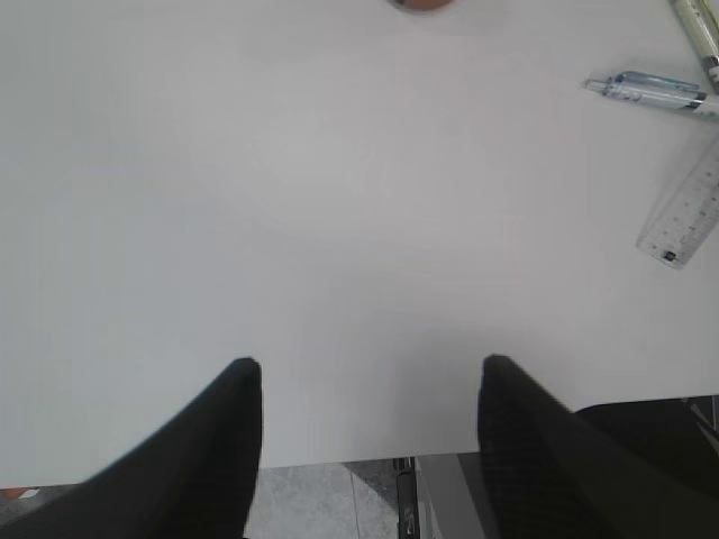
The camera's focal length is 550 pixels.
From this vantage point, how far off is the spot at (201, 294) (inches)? 13.8
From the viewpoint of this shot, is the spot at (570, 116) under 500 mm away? Yes
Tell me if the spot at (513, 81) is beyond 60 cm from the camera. No
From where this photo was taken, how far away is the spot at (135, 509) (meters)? 0.067
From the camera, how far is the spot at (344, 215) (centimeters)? 34.4
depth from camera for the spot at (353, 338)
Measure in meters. 0.350
